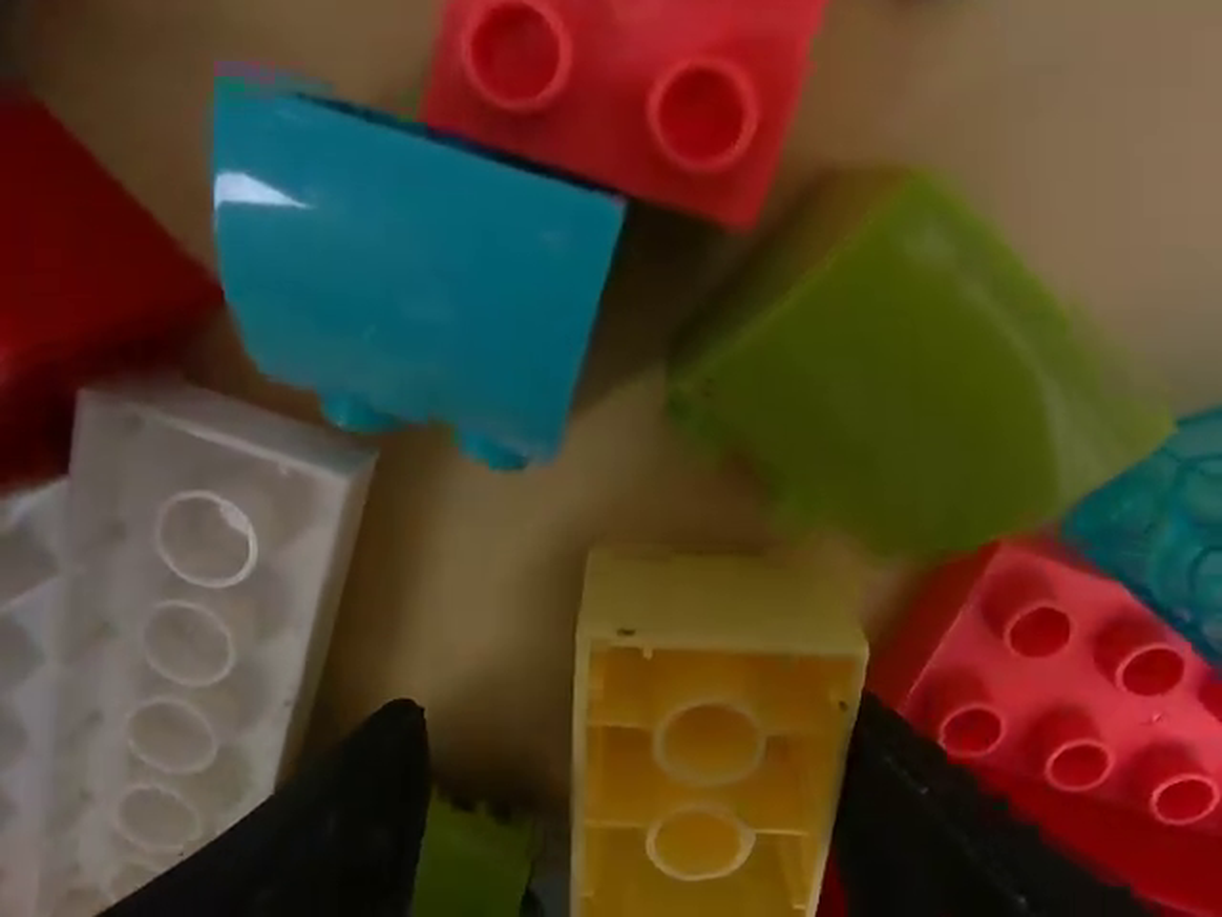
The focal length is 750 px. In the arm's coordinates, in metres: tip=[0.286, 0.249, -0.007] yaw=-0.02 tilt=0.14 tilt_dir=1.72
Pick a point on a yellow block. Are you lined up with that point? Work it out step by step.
Yellow block: at (709, 633)
Going straight down, the gripper lands at: (631, 736)
Error right in the image ≈ 0.010 m
Error up in the image ≈ 0.018 m
Image right, in the arm's axes = (cos(yaw), sin(yaw)) = (cos(-0.02), sin(-0.02)) = (1.000, -0.020)
Image up, in the arm's axes = (-sin(yaw), cos(yaw)) = (0.020, 1.000)
Move = error right · image right + error up · image up = 0.010 · (1.000, -0.020) + 0.018 · (0.020, 1.000) = (0.010, 0.018) m
New position = tip + move = (0.286, 0.249) + (0.010, 0.018) = (0.296, 0.267) m
Distance to move = √(0.010² + 0.018²) = 0.021 m
Lined up (within 0.02 m)? 0.021 ≥ 0.02, so no
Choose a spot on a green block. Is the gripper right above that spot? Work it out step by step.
Green block: at (917, 383)
Going straight down, the gripper lands at: (631, 736)
Error right in the image ≈ 0.026 m
Error up in the image ≈ 0.049 m
Image right, in the arm's axes = (cos(yaw), sin(yaw)) = (cos(-0.02), sin(-0.02)) = (1.000, -0.020)
Image up, in the arm's axes = (-sin(yaw), cos(yaw)) = (0.020, 1.000)
Move = error right · image right + error up · image up = 0.026 · (1.000, -0.020) + 0.049 · (0.020, 1.000) = (0.027, 0.048) m
New position = tip + move = (0.286, 0.249) + (0.027, 0.048) = (0.313, 0.297) m
Distance to move = √(0.027² + 0.048²) = 0.055 m
Lined up (within 0.02 m)? 0.055 ≥ 0.02, so no
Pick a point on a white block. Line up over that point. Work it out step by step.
White block: at (201, 591)
Going straight down, the gripper lands at: (631, 736)
Error right in the image ≈ -0.054 m
Error up in the image ≈ 0.018 m
Image right, in the arm's axes = (cos(yaw), sin(yaw)) = (cos(-0.02), sin(-0.02)) = (1.000, -0.020)
Image up, in the arm's axes = (-sin(yaw), cos(yaw)) = (0.020, 1.000)
Move = error right · image right + error up · image up = -0.054 · (1.000, -0.020) + 0.018 · (0.020, 1.000) = (-0.054, 0.019) m
New position = tip + move = (0.286, 0.249) + (-0.054, 0.019) = (0.232, 0.268) m
Distance to move = √((-0.054)² + 0.019²) = 0.057 m
Lined up to begin with (within 0.02 m)? 0.057 ≥ 0.02, so no
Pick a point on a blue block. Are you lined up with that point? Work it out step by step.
Blue block: at (411, 268)
Going straight down, the gripper lands at: (631, 736)
Error right in the image ≈ -0.017 m
Error up in the image ≈ 0.059 m
Image right, in the arm's axes = (cos(yaw), sin(yaw)) = (cos(-0.02), sin(-0.02)) = (1.000, -0.020)
Image up, in the arm's axes = (-sin(yaw), cos(yaw)) = (0.020, 1.000)
Move = error right · image right + error up · image up = -0.017 · (1.000, -0.020) + 0.059 · (0.020, 1.000) = (-0.016, 0.059) m
New position = tip + move = (0.286, 0.249) + (-0.016, 0.059) = (0.270, 0.308) m
Distance to move = √((-0.016)² + 0.059²) = 0.061 m
Lined up (within 0.02 m)? 0.061 ≥ 0.02, so no
